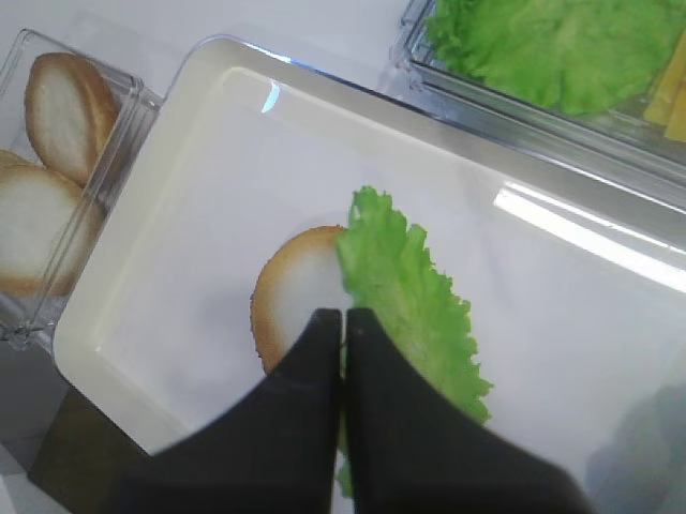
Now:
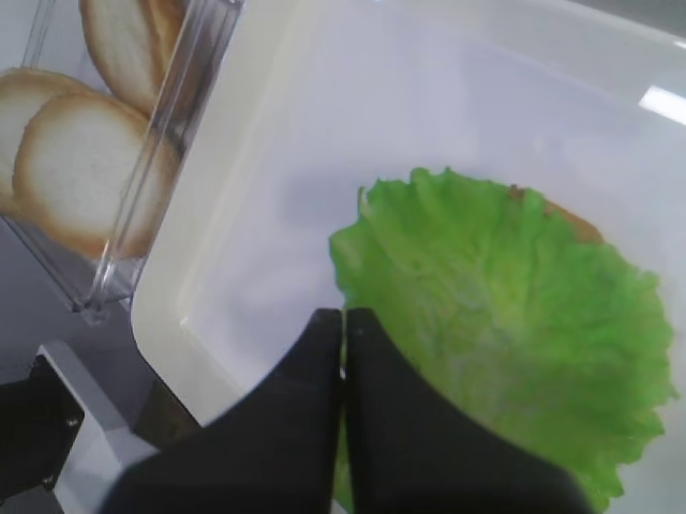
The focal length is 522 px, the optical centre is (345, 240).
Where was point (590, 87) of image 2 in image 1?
[381, 171]
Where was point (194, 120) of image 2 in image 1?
[116, 190]
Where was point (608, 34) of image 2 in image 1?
[389, 142]
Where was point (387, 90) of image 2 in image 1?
[262, 170]
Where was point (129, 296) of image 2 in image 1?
[53, 325]
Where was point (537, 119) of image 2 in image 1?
[353, 190]
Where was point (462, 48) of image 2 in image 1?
[309, 146]
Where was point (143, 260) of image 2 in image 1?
[66, 297]
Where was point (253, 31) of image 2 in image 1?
[167, 127]
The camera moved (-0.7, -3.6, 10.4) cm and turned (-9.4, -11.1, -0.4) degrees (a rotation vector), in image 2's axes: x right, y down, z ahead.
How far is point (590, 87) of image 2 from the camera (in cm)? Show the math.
Same point in image 1: (381, 171)
Lens distortion: small
With the camera's turn undone = (381, 171) rotated by (9.4, 11.1, 0.4) degrees = (490, 78)
Disparity in x = 490 − 590 = -100 px
Pixels from centre = 490 − 345 = 145 px
Depth = (focal length × move right − pixels from centre × move ahead) ÷ disparity = (522 × (-0.7) − 145 × 10.4) ÷ (-100) = (-365.4 − 1508) ÷ (-100) = -1873.4 ÷ (-100) = 18.7 cm
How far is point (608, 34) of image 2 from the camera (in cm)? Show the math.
Same point in image 1: (389, 142)
Lens distortion: small
With the camera's turn undone = (389, 142) rotated by (9.4, 11.1, 0.4) degrees = (500, 45)
Disparity in x = 500 − 608 = -108 px
Pixels from centre = 500 − 345 = 155 px
Depth = (focal length × move right − pixels from centre × move ahead) ÷ disparity = (522 × (-0.7) − 155 × 10.4) ÷ (-108) = (-365.4 − 1612) ÷ (-108) = -1977.4 ÷ (-108) = 18.3 cm
